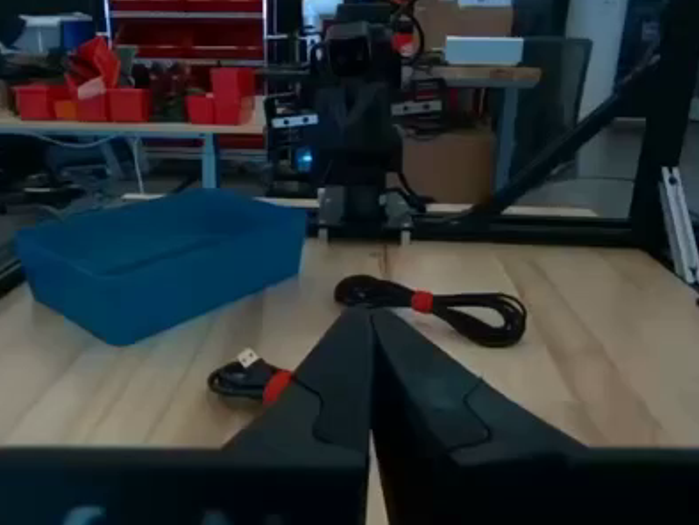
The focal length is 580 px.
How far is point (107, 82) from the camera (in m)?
2.342
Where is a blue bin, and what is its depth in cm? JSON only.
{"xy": [125, 279], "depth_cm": 47.1}
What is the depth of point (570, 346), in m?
0.509
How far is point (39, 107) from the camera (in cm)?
235.0
